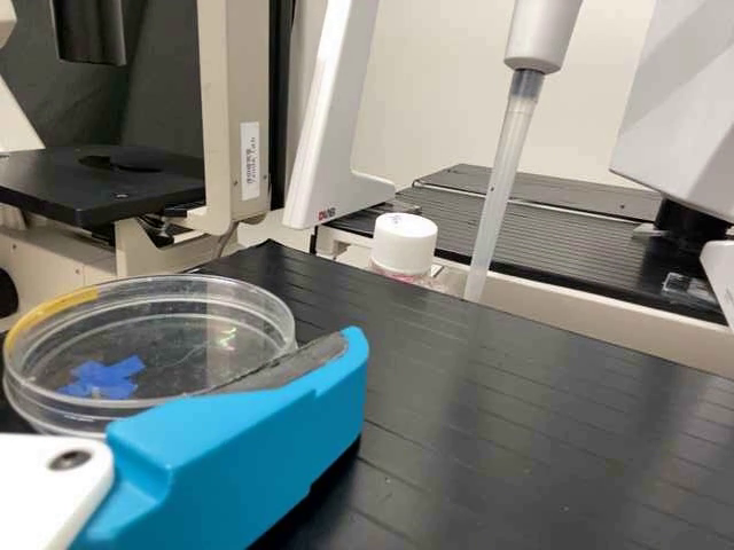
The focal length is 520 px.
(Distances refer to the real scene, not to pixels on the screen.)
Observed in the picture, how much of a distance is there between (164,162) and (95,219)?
196 millimetres

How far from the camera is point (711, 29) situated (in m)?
0.381

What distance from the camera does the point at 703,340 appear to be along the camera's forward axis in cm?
31.1

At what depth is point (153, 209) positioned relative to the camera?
41.2 cm

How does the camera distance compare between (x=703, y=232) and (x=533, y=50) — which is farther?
(x=703, y=232)

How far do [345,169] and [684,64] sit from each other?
0.285 metres

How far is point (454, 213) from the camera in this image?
522mm

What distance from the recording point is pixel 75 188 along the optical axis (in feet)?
1.377

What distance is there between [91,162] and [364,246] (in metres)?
0.304

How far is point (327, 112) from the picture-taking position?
394 mm

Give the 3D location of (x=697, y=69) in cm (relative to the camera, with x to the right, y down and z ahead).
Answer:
(25.2, -15.6, 39.4)

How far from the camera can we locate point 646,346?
1.073ft

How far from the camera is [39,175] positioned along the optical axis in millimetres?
456

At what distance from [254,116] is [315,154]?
0.174 ft

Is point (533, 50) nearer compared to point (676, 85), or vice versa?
point (533, 50)

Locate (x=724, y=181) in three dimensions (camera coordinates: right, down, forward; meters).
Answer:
(0.239, -0.062, 0.346)
